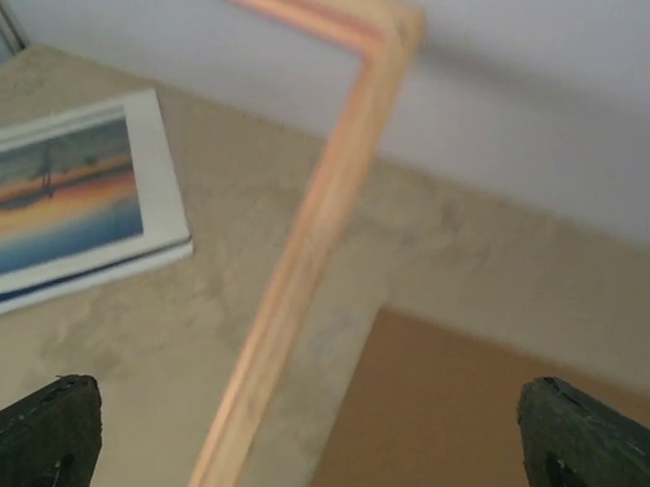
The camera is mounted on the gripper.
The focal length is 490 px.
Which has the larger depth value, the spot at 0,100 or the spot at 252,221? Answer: spot at 0,100
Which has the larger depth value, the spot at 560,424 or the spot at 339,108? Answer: spot at 339,108
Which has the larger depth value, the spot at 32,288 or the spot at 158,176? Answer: spot at 158,176
